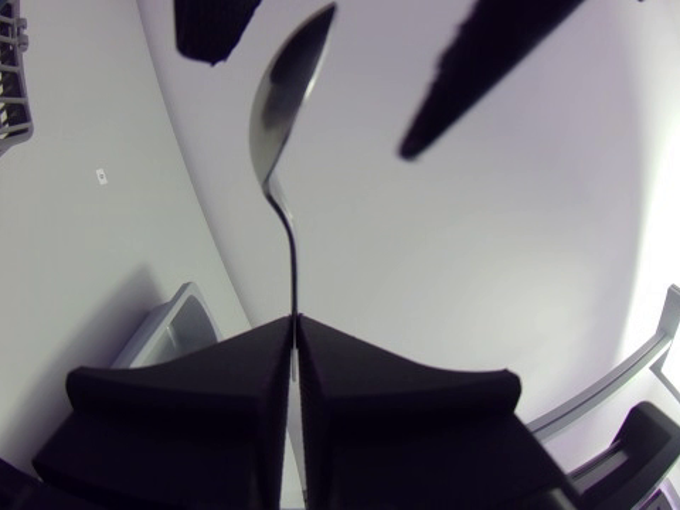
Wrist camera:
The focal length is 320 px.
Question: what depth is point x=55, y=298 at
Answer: 0.181 m

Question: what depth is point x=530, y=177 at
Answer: 0.606 m

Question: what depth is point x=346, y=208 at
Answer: 0.601 m

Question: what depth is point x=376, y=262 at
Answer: 0.647 m

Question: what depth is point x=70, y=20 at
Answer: 0.205 m

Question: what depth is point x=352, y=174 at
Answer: 0.579 m

